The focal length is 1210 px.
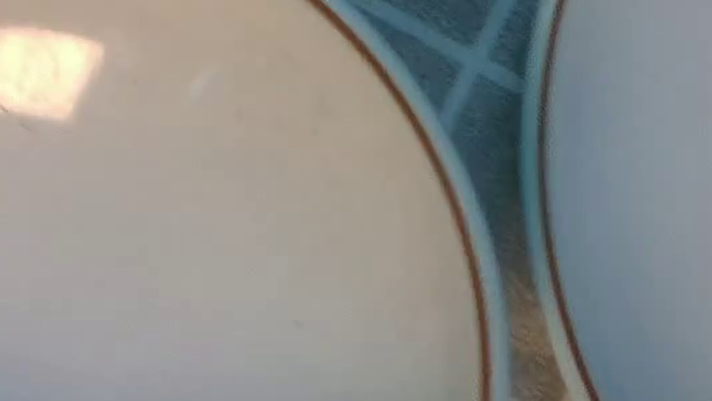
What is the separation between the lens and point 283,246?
0.640 ft

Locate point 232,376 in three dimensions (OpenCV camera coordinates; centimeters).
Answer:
(-2.0, 2.8, 19.7)

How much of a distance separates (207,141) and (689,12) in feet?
0.25

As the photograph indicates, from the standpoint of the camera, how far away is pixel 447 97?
0.19 m

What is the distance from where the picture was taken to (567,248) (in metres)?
0.17

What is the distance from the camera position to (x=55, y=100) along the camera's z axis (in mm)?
196

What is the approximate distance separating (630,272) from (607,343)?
11 mm

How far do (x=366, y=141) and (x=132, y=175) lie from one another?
38mm

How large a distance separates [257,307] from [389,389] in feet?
0.08

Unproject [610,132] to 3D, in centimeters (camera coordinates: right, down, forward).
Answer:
(3.7, -1.0, 17.6)

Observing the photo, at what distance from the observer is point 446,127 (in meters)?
0.19

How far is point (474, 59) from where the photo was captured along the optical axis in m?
0.19

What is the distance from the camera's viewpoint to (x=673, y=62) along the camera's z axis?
17.8 cm

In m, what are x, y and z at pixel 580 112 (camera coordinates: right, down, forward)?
(0.033, -0.013, 0.174)

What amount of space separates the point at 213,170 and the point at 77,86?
0.03 metres

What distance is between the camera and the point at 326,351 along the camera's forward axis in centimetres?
19.6

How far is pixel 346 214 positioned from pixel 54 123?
4.9 cm

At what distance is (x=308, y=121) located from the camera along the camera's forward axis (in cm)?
19.3
